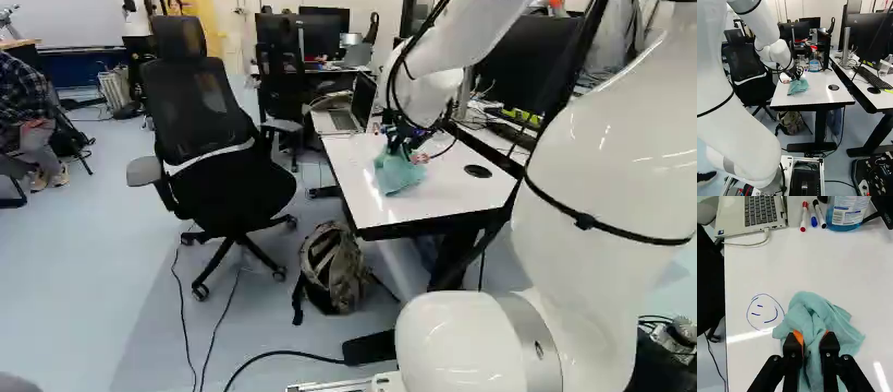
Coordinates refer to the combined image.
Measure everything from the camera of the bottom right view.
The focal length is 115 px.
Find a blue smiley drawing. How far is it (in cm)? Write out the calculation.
Pixel: (766, 313)
Edge pixels: (751, 326), (776, 300)
Size in pixels = sqrt((776 - 751)**2 + (326 - 300)**2) = 36 px
Actual size ~ 8.2 cm
Depth = focal length * actual size / size in pixels = 115 * 8.2 / 36 = 26.2 cm
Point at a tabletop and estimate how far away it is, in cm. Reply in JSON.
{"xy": [869, 271], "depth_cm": 31.0}
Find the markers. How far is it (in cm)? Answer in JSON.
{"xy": [813, 215], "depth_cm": 36.2}
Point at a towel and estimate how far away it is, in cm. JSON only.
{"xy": [821, 307], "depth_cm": 15.6}
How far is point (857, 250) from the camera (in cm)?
33.1
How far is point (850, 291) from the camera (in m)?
0.29
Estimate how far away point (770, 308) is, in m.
0.28
